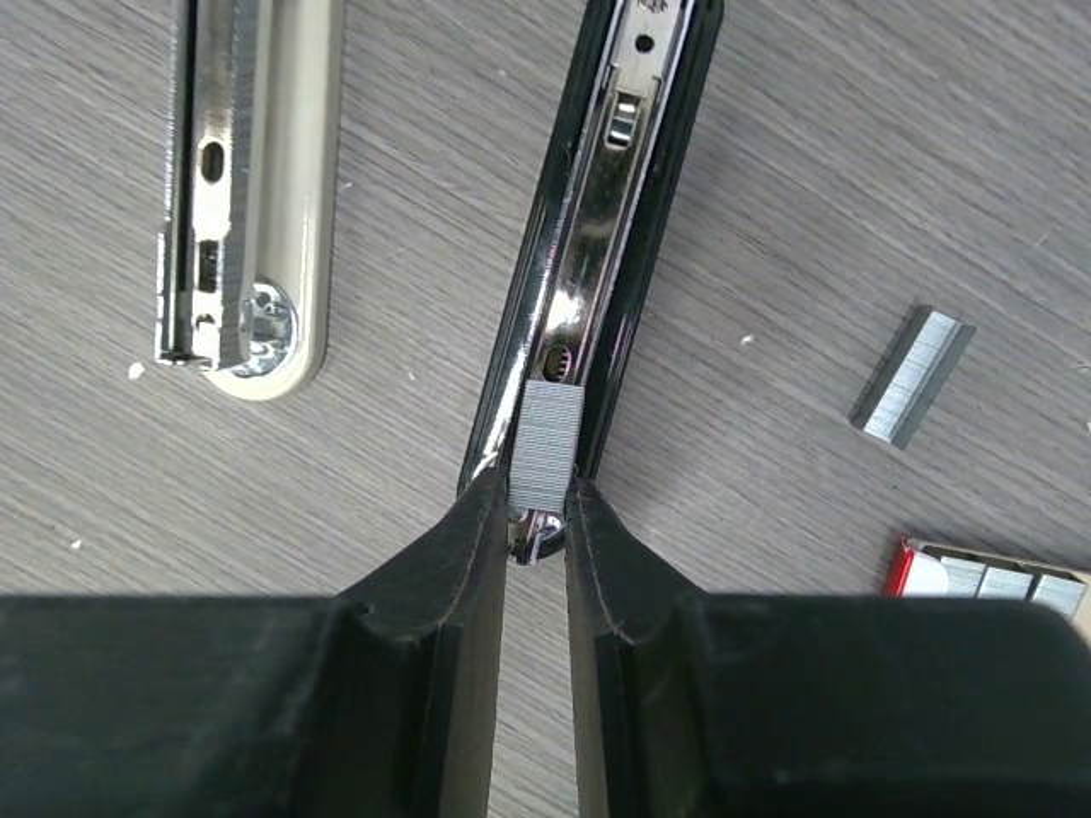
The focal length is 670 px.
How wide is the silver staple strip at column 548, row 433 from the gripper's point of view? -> 1.2 cm
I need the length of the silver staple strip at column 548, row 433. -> 2.6 cm
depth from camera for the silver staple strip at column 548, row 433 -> 13.5 cm
